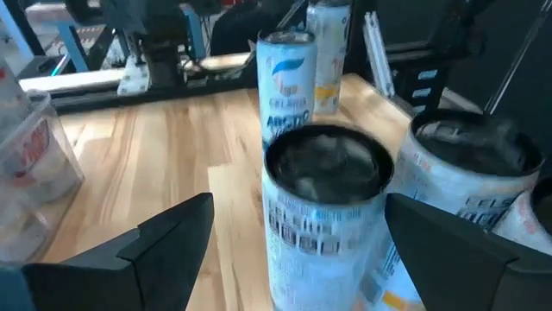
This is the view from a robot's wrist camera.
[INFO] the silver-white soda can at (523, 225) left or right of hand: Right.
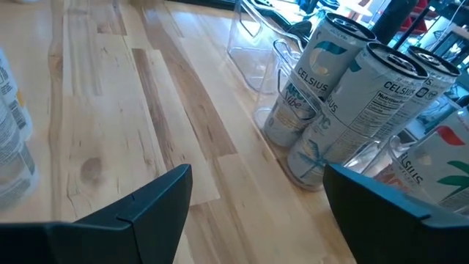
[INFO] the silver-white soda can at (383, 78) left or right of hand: Right.
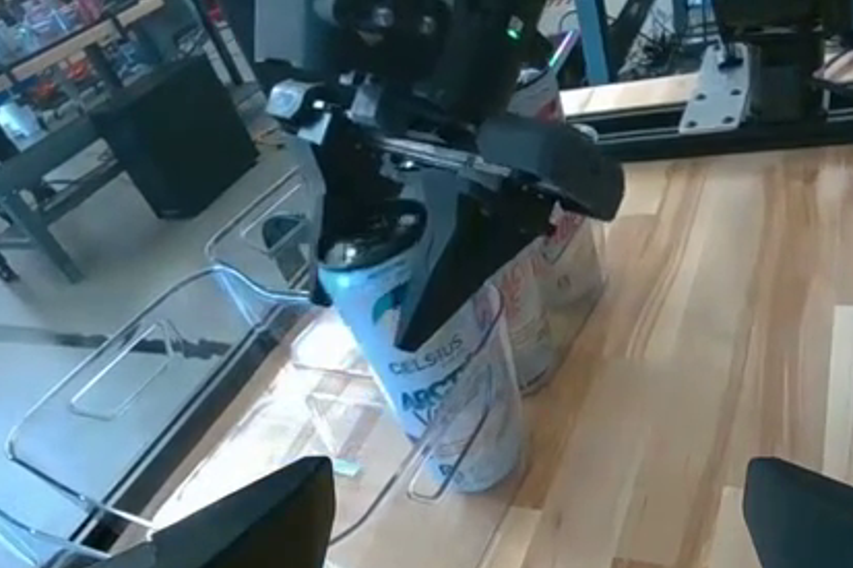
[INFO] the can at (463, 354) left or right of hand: Left.
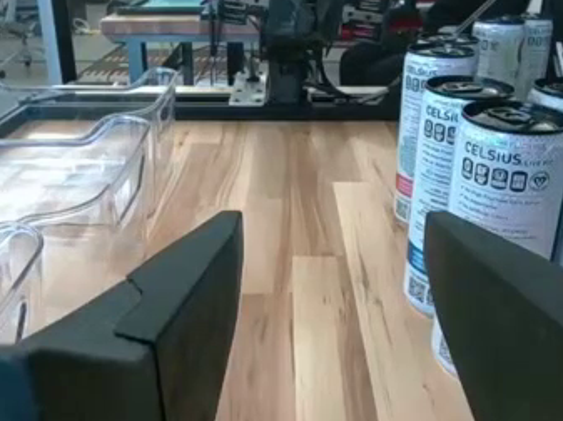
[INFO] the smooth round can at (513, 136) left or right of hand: Right.
